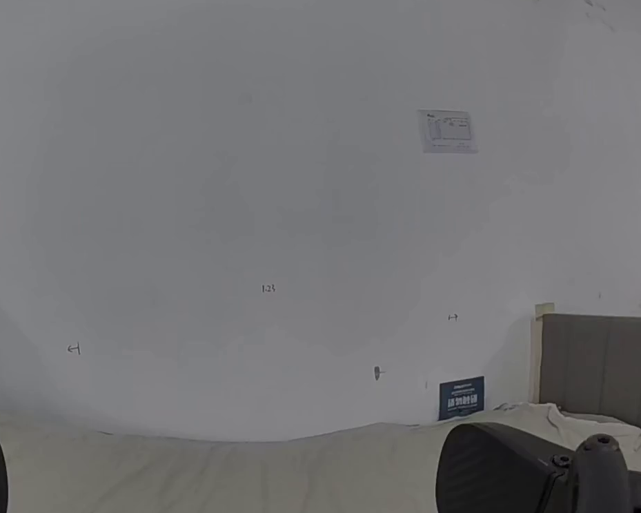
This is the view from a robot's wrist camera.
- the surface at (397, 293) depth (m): 1.3
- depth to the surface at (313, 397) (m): 1.2
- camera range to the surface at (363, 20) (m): 1.3
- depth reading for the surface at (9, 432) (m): 0.8
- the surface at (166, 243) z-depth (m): 1.1
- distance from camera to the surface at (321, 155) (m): 1.3
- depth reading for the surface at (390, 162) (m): 1.3
